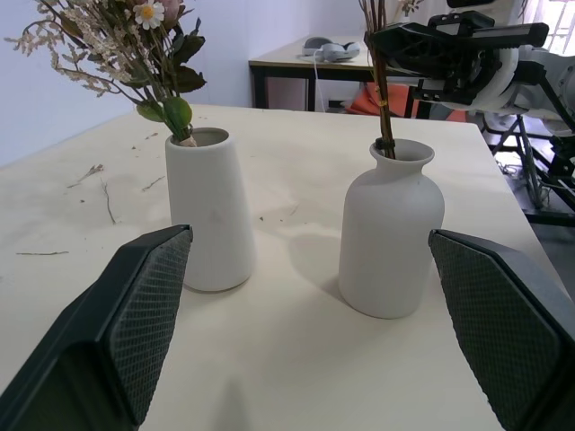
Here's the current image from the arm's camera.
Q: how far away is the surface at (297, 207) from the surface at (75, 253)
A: 257 mm
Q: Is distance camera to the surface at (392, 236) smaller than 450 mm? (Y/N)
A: Y
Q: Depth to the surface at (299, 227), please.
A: 414 mm
